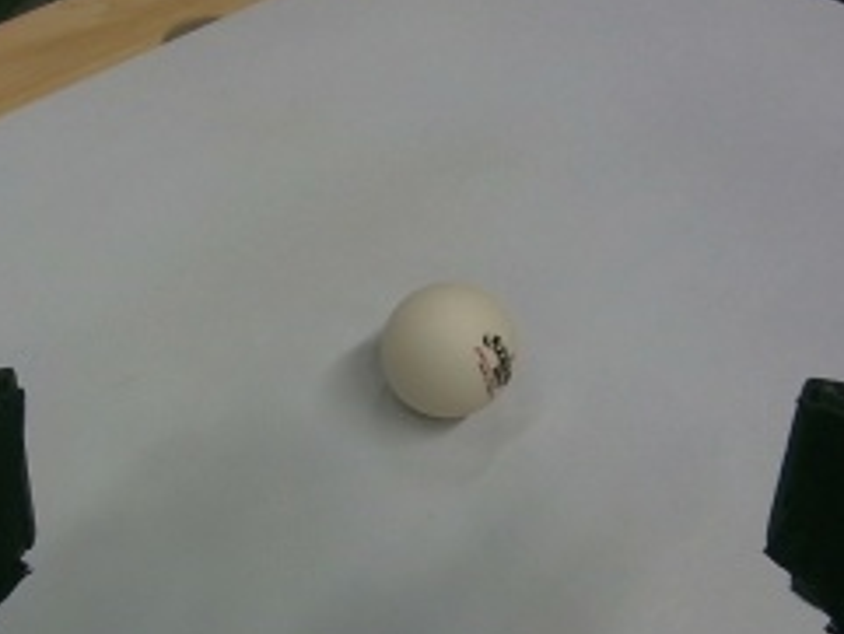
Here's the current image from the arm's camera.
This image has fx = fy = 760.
Prompt: Tell me how wide the ball is. [centimetres]
Response: 3.9

Prompt: How far back from the lens is the ball, in centimetres?
Response: 21.2

